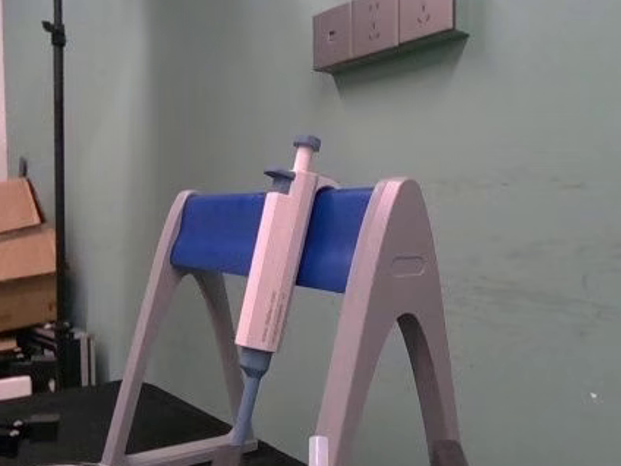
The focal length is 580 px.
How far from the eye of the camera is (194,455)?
56.8cm

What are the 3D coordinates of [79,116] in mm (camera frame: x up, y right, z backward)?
(362, -719, -1803)

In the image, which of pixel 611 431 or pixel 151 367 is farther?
pixel 151 367

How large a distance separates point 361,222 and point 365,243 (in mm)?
28

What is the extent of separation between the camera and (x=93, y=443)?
0.608 meters

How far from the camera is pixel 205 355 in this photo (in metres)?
1.278

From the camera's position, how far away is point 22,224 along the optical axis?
1.760 m

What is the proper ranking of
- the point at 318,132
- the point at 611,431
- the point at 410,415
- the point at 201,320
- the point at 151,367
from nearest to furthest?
the point at 611,431 < the point at 410,415 < the point at 318,132 < the point at 201,320 < the point at 151,367

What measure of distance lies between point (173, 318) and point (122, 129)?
0.544 metres

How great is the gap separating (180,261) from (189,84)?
33.51 inches

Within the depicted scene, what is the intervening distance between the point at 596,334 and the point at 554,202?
156 mm

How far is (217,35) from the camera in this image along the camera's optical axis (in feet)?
3.955

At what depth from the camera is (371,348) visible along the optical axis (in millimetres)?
325

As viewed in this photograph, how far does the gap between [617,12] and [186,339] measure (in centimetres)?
106.2

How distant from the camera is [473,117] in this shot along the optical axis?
0.751 meters

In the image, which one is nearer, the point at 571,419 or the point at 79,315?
the point at 571,419

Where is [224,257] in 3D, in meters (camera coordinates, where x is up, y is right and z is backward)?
(-0.020, -0.071, -0.476)

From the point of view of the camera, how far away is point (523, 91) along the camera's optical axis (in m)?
0.701

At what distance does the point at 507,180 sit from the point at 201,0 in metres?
0.835

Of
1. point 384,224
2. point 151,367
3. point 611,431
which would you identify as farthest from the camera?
point 151,367

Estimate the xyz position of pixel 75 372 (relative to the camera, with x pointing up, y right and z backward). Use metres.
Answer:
(-0.413, -0.693, -1.669)

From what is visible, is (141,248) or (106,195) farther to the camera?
(106,195)

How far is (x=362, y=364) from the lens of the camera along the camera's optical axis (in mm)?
322
